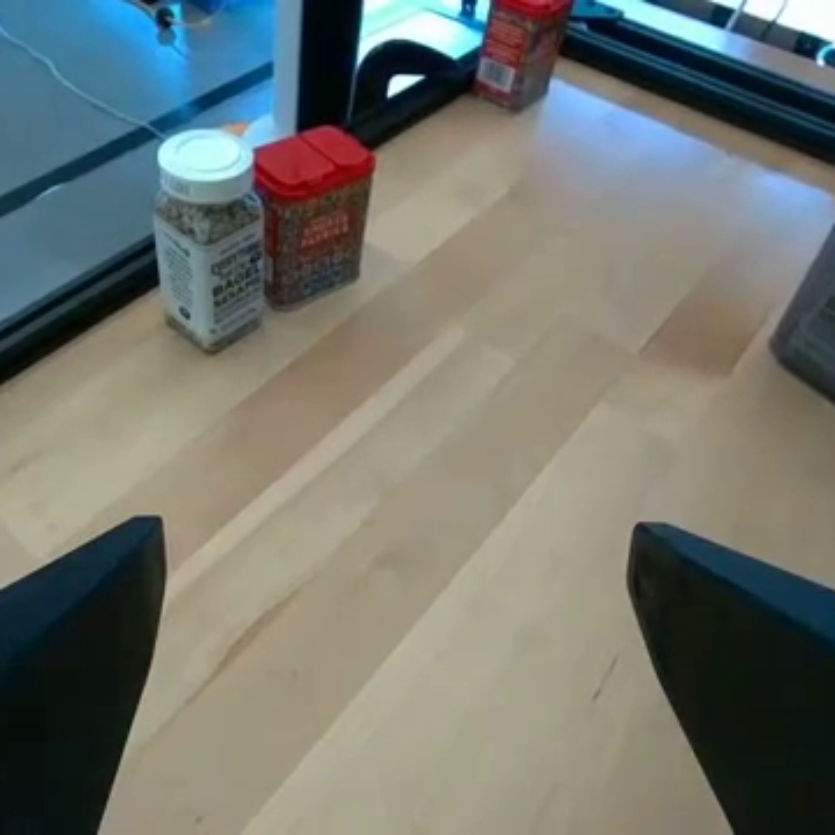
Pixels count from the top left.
Counting only the direction the gripper points, the white-lidded jar located at [207, 209] is ahead of the jaw tips by 27 centimeters.
For pointing at the red-lidded spice container located at [316, 165], the required shift in the wrist image is up.
For the arm to point straight at the white-lidded jar located at [207, 209], its up/down shift in the gripper's own frame is 3 centimeters up.
